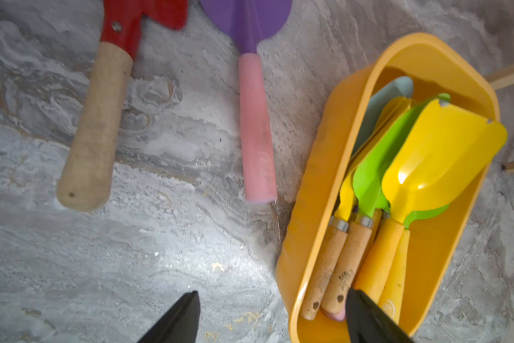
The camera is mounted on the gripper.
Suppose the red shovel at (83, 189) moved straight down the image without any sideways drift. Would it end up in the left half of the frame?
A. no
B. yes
B. yes
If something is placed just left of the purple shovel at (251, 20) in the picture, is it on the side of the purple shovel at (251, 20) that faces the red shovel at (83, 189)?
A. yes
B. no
A. yes
